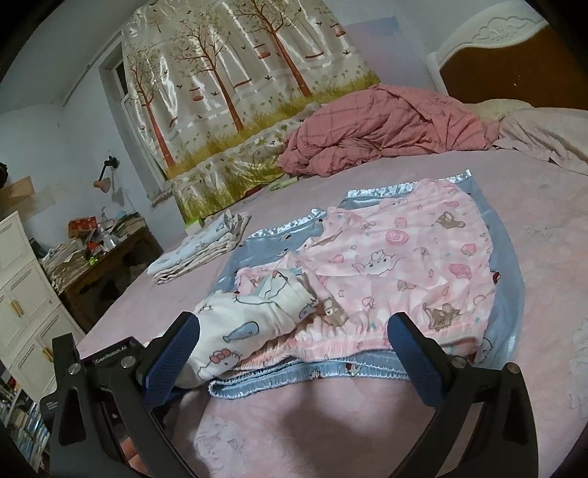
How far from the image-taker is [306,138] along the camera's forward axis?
907 mm

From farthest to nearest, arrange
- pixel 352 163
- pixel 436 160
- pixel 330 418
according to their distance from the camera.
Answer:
pixel 352 163
pixel 436 160
pixel 330 418

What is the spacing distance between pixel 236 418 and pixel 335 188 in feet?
2.140

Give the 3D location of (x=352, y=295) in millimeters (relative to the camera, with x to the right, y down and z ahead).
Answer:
(55, 45, 207)

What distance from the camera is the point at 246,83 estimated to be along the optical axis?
40.89 inches

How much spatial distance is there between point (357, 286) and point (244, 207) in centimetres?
93.4

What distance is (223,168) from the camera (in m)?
1.253

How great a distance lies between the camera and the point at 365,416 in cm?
12.0

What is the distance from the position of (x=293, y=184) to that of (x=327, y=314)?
3.017ft

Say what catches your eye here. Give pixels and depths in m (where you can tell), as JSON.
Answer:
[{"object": "red quilt", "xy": [385, 132], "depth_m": 0.726}, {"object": "blue satin-edged garment", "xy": [504, 257]}]

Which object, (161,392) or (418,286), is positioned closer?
(161,392)

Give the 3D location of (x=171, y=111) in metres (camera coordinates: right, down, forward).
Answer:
(-0.744, -0.830, 1.041)

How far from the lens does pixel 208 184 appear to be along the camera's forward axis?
125.4 cm

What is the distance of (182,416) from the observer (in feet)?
0.556

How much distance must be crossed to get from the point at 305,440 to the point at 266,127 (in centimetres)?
133.7

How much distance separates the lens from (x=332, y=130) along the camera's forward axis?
86.6cm

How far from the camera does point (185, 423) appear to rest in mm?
161

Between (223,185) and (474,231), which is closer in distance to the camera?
(474,231)
